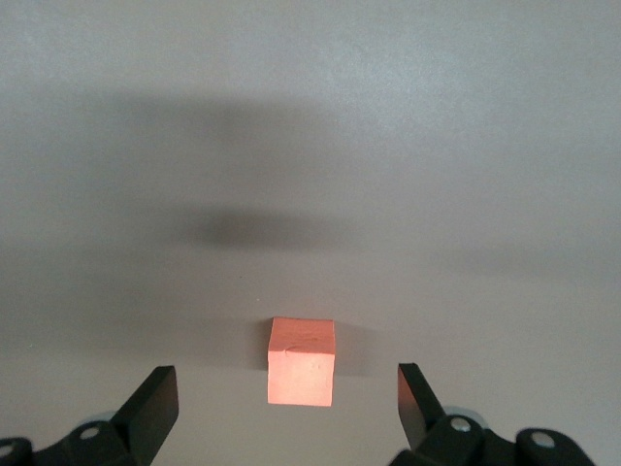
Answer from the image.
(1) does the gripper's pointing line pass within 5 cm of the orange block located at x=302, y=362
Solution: No
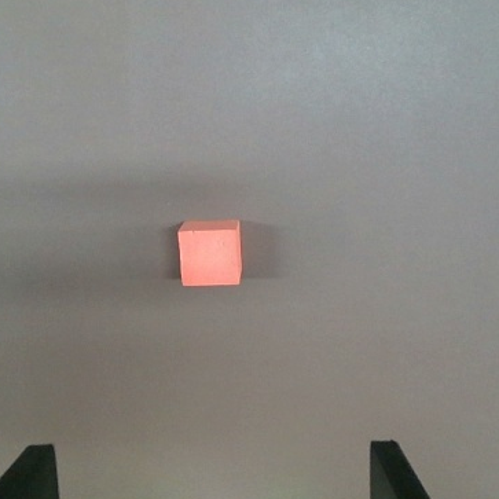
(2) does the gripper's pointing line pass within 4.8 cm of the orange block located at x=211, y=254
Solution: Yes
